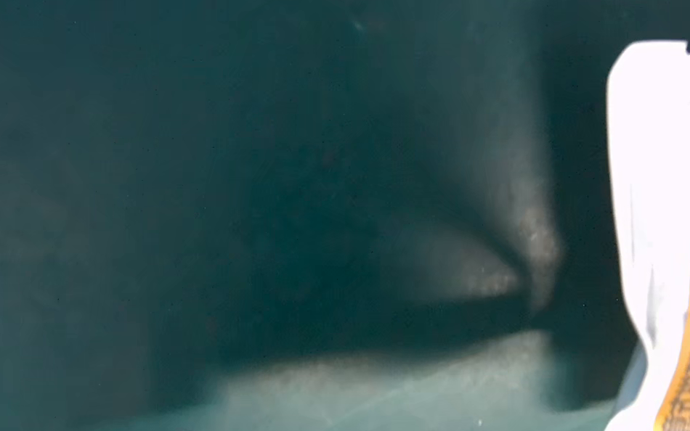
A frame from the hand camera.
How far is the surface at column 443, row 157 from me, looking through this camera? Round it. Write numbers in words.
ten centimetres
Taking 7 centimetres as the threshold, is the surface at column 601, row 151 beyond it from the camera?
yep
The surface at column 227, row 22 or the surface at column 35, row 393: which one is farther away from the camera?
the surface at column 35, row 393
Estimate the distance between the camera and the surface at column 529, row 154. Round it. Write numbers in words.
ten centimetres
What's the camera's distance to the surface at column 531, row 241? Round it. Write numbers in words.
eleven centimetres
How far does the surface at column 620, row 62 lie from the point of view of this shot? Round it. Write numbers in words.
nine centimetres
Estimate the distance that separates the surface at column 227, row 22 and the surface at column 529, row 154. Round it. Write numbers in words.
six centimetres
How far would I have to move to get from the surface at column 620, row 62 to the surface at column 443, row 157 in a straight line? Round it. Write numbers in words.
four centimetres
